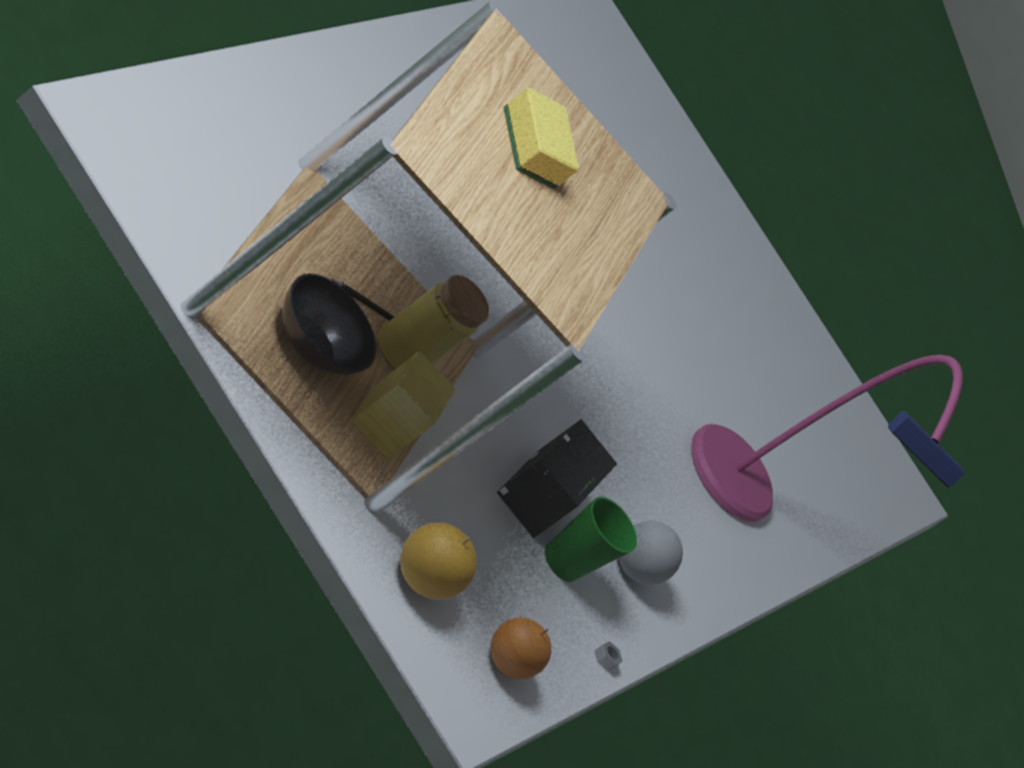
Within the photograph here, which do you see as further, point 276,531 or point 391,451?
point 276,531

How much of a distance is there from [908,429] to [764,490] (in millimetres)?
445

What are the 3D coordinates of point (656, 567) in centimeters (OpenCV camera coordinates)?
(15.6, 19.8, 415.9)

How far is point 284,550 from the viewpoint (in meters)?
5.25

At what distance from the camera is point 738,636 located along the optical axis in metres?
5.98

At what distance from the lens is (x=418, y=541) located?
3.86 m

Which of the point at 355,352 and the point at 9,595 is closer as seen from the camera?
the point at 355,352

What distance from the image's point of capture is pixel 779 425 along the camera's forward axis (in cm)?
462.6

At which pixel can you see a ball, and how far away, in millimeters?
(653, 554), 4156 millimeters

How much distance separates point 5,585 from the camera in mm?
4796

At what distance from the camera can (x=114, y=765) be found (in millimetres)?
4760

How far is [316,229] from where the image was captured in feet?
13.50

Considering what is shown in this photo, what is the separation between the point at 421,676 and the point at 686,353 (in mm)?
855

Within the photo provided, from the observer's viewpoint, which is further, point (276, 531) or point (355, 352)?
point (276, 531)

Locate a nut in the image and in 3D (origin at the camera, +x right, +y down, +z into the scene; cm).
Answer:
(608, 655), at (10.2, 28.6, 406.1)

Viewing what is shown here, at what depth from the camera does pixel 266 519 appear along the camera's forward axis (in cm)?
526.2

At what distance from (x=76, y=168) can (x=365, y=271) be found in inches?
15.31

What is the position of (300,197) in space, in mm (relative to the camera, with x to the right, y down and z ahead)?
(-226, -199, 4126)

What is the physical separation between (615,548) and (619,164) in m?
0.40
